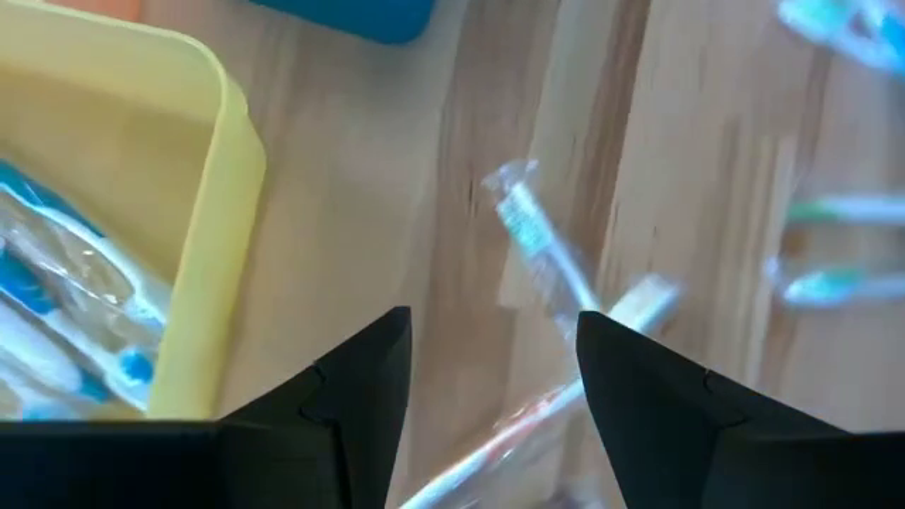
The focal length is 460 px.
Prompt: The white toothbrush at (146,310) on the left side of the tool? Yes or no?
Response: yes

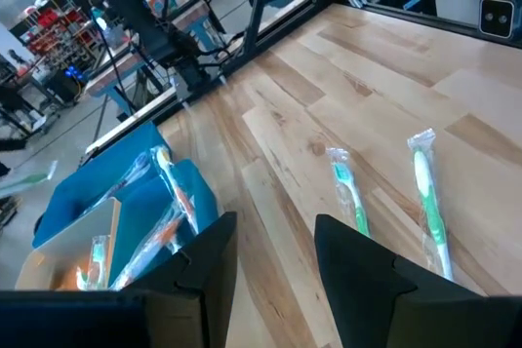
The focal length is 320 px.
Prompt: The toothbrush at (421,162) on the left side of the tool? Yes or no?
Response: no

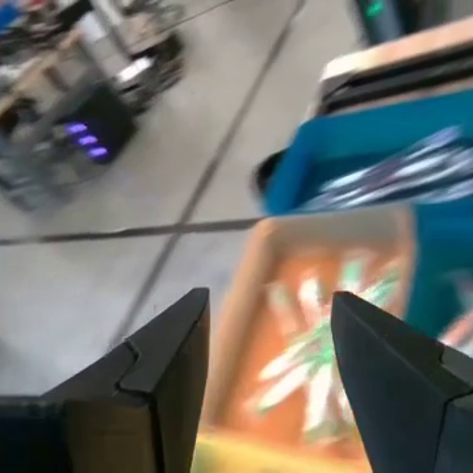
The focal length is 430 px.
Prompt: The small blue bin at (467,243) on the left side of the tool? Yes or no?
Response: no

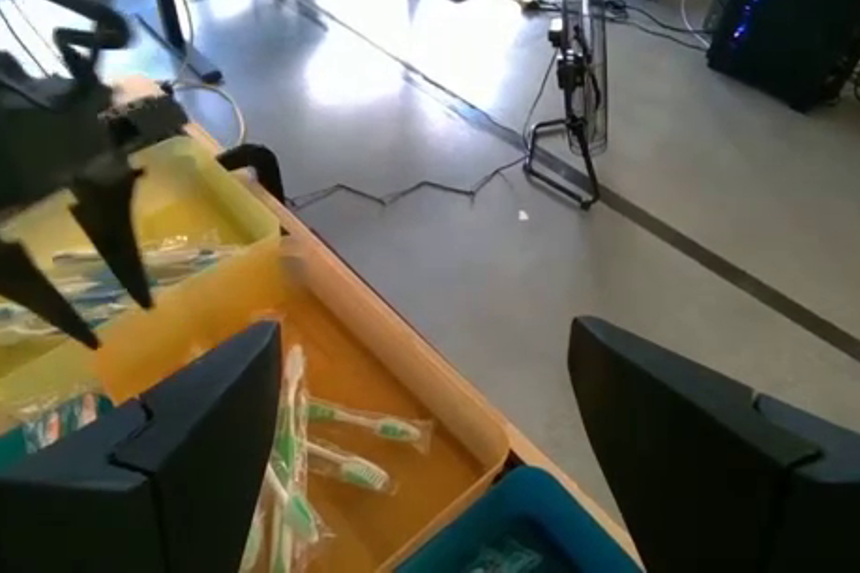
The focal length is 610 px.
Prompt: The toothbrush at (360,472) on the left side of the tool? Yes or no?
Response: yes

